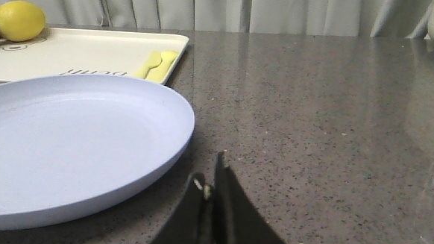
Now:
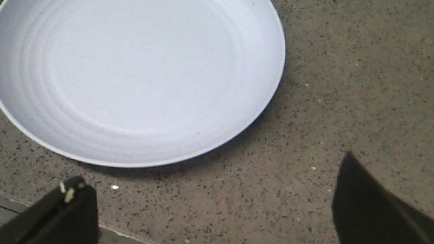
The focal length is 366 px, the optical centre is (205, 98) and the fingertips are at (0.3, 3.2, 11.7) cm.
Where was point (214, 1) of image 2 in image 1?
[130, 109]
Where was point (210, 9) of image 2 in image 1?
[127, 114]
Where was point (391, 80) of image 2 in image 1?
[300, 138]
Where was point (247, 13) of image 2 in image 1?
[160, 108]
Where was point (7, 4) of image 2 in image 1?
out of view
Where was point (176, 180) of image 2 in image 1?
out of view
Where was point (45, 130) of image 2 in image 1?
out of view
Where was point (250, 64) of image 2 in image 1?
[168, 140]
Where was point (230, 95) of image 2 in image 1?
[150, 164]
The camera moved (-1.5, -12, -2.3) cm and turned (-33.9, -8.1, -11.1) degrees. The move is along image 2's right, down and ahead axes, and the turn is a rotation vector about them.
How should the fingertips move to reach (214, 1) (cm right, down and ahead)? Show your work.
In image 1: (130, 109)
Lens distortion: small
Corrected for the turn = (130, 109) rotated by (33.9, 8.1, 11.1) degrees = (198, -142)
Shift in y = -142 - 1 = -143 px
Pixels from centre = -142 - 98 = -240 px
Depth = (focal length * move down - pixels from centre * move ahead) / shift = (366 * (-12) - (-240) * (-2.3)) / (-143) = (-4392 - 552) / (-143) = -4944 / (-143) = 34.6 cm
Right of the camera = (x - centre x) * depth / focal length = (214 - 205) * 34.6 / 366 = 0.9 cm
Down from the camera = (y - centre y) * depth / focal length = (1 - 98) * 34.6 / 366 = -9.2 cm
Offset = (right, down, depth) - fingertips = (0.9, -9.2, 34.6) - (0.3, 3.2, 11.7) = (0.6, -12.4, 22.9) cm
Is that point where the fingertips would close? no
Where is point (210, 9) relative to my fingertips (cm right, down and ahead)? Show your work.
In image 1: (127, 114)
Lens distortion: small
Corrected for the turn = (127, 114) rotated by (33.9, 8.1, 11.1) degrees = (194, -136)
Shift in y = -136 - 9 = -145 px
Pixels from centre = -136 - 98 = -234 px
Depth = (focal length * move down - pixels from centre * move ahead) / shift = (366 * (-12) - (-234) * (-2.3)) / (-145) = (-4392 - 538.2) / (-145) = -4930.2 / (-145) = 34.0 cm
Right of the camera = (x - centre x) * depth / focal length = (210 - 205) * 34.0 / 366 = 0.5 cm
Down from the camera = (y - centre y) * depth / focal length = (9 - 98) * 34.0 / 366 = -8.3 cm
Offset = (right, down, depth) - fingertips = (0.5, -8.3, 34.0) - (0.3, 3.2, 11.7) = (0.2, -11.5, 22.3) cm
Is that point where the fingertips would close? no
